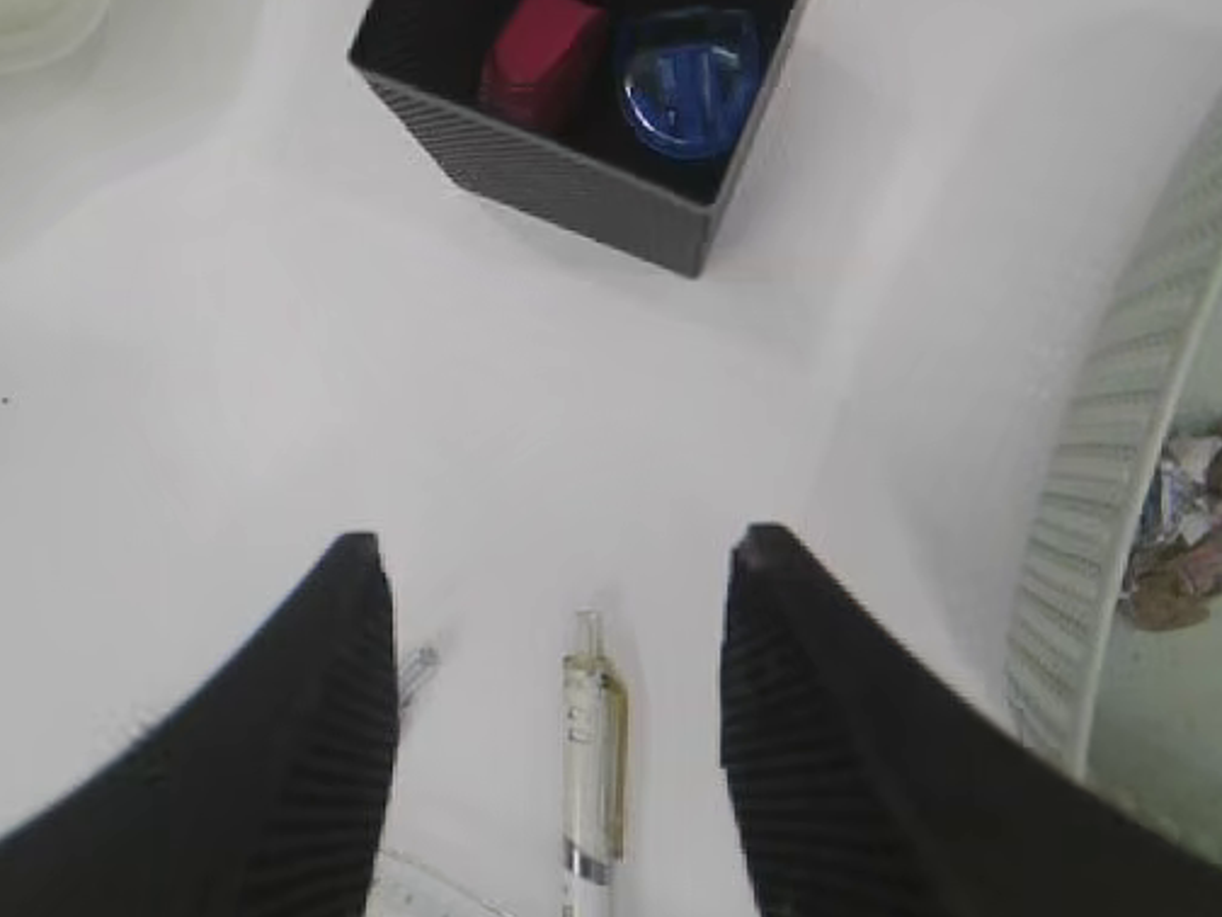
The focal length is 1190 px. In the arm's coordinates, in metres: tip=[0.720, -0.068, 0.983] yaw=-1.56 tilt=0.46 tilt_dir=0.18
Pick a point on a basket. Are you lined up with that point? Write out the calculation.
Basket: pixel (1143, 420)
Where the gripper would land: (601, 430)
Error right in the image ≈ 0.102 m
Error up in the image ≈ 0.008 m
Image right, in the arm's axes = (cos(yaw), sin(yaw)) = (cos(-1.56), sin(-1.56)) = (0.011, -1.000)
Image up, in the arm's axes = (-sin(yaw), cos(yaw)) = (1.000, 0.011)
Move = error right * image right + error up * image up = 0.102 * (0.011, -1.000) + 0.008 * (1.000, 0.011) = (0.009, -0.102) m
New position = tip + move = (0.720, -0.068) + (0.009, -0.102) = (0.729, -0.170) m
Length of the move = sqrt(0.009^2 + (-0.102)^2) = 0.102 m
Lined up (within 0.02 m)? 0.102 >= 0.02, so no
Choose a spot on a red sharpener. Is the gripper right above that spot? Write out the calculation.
Red sharpener: pixel (541, 54)
Where the gripper would land: (601, 430)
Error right in the image ≈ -0.012 m
Error up in the image ≈ 0.091 m
Image right, in the arm's axes = (cos(yaw), sin(yaw)) = (cos(-1.56), sin(-1.56)) = (0.011, -1.000)
Image up, in the arm's axes = (-sin(yaw), cos(yaw)) = (1.000, 0.011)
Move = error right * image right + error up * image up = -0.012 * (0.011, -1.000) + 0.091 * (1.000, 0.011) = (0.091, 0.013) m
New position = tip + move = (0.720, -0.068) + (0.091, 0.013) = (0.811, -0.055) m
Length of the move = sqrt(0.091^2 + 0.013^2) = 0.092 m
Lined up (within 0.02 m)? 0.092 >= 0.02, so no
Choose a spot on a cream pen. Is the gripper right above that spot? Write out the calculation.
Cream pen: pixel (592, 767)
Where the gripper would land: (601, 430)
Error right in the image ≈ -0.003 m
Error up in the image ≈ -0.083 m
Image right, in the arm's axes = (cos(yaw), sin(yaw)) = (cos(-1.56), sin(-1.56)) = (0.011, -1.000)
Image up, in the arm's axes = (-sin(yaw), cos(yaw)) = (1.000, 0.011)
Move = error right * image right + error up * image up = -0.003 * (0.011, -1.000) + (-0.083) * (1.000, 0.011) = (-0.083, 0.002) m
New position = tip + move = (0.720, -0.068) + (-0.083, 0.002) = (0.637, -0.066) m
Length of the move = sqrt((-0.083)^2 + 0.002^2) = 0.083 m
Lined up (within 0.02 m)? 0.083 >= 0.02, so no
